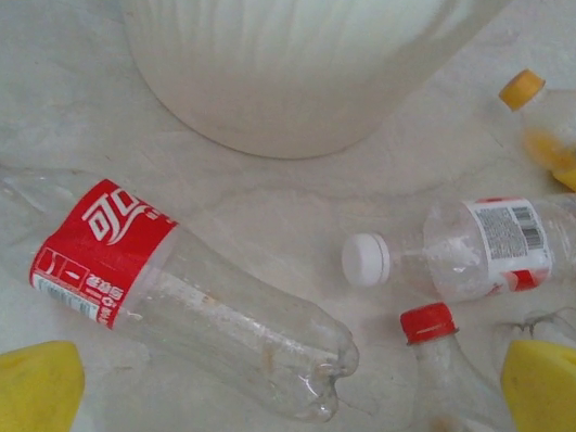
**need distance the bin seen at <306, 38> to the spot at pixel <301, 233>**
about 144 mm

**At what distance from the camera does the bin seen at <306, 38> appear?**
about 174 mm

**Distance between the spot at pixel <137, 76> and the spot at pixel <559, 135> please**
about 325 mm

